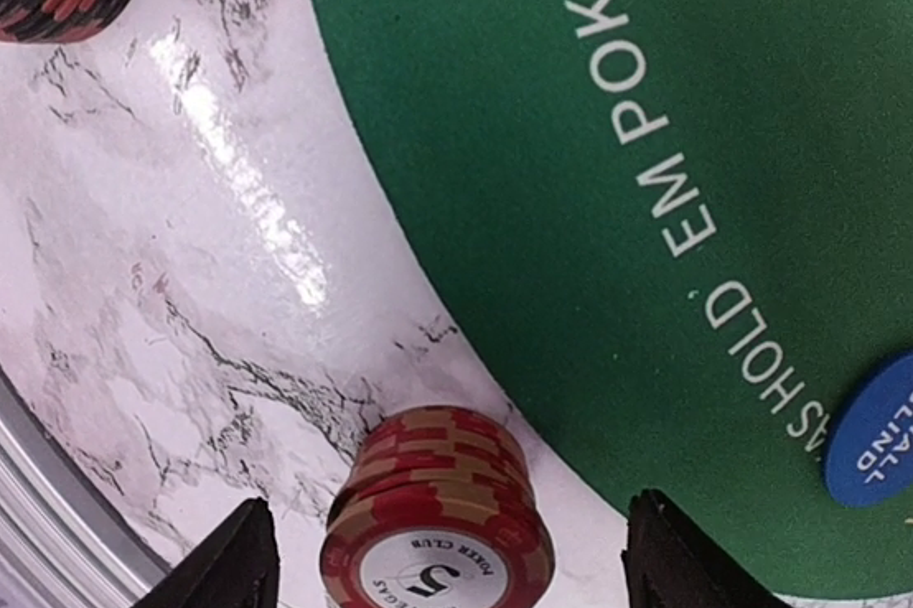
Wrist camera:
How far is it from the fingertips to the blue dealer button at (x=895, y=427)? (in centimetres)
11.7 cm.
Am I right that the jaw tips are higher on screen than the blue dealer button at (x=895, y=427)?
No.
